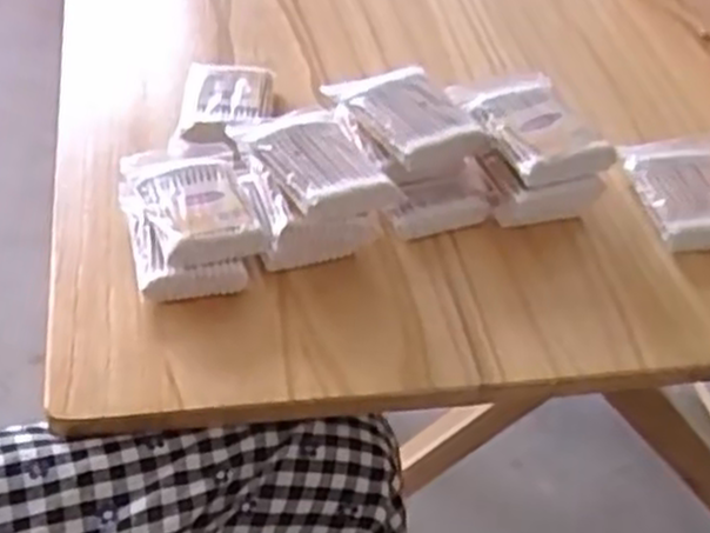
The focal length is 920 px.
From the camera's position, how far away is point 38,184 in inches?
54.73

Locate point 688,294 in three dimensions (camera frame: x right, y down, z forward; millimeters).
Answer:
(175, 17, 512)

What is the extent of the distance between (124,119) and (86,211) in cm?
10.6

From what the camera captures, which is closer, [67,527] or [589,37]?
[67,527]

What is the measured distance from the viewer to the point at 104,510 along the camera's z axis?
400 millimetres

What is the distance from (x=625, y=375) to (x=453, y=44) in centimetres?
36.4

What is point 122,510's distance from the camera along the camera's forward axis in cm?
40.4

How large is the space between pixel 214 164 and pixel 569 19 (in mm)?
369

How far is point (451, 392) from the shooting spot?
456mm

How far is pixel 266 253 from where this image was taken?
50.2 cm

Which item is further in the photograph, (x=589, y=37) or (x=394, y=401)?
(x=589, y=37)

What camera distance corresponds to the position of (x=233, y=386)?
44.5 centimetres

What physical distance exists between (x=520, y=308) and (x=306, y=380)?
0.133 meters

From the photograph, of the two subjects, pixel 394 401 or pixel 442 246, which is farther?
pixel 442 246

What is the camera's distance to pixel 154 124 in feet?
1.989

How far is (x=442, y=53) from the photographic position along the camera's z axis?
0.745 metres

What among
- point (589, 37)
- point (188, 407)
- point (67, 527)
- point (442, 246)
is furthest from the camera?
point (589, 37)

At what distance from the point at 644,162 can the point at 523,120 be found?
84mm

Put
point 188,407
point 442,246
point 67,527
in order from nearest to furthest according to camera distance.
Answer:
point 67,527 → point 188,407 → point 442,246

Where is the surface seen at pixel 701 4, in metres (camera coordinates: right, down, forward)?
(0.243, -0.183, 0.709)

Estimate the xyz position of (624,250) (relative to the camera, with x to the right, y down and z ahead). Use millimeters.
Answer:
(150, -7, 542)

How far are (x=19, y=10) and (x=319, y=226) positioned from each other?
1.512 m

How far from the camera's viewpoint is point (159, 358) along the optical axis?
0.456 m
